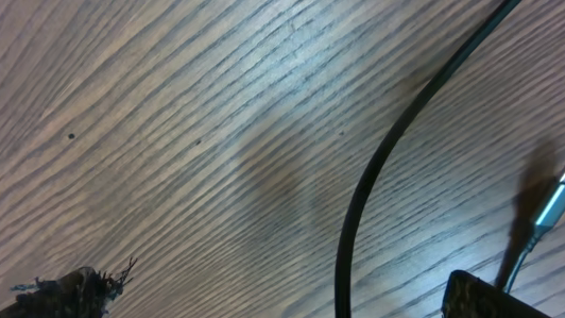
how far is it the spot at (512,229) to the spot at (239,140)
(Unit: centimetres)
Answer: 13.4 centimetres
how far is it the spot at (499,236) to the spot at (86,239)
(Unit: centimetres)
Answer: 22.4 centimetres
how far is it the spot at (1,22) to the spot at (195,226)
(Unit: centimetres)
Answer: 15.0 centimetres
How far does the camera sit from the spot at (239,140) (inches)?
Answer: 6.8 inches
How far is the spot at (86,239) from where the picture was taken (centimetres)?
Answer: 20.6 centimetres
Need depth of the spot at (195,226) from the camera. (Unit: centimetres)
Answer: 18.9 centimetres
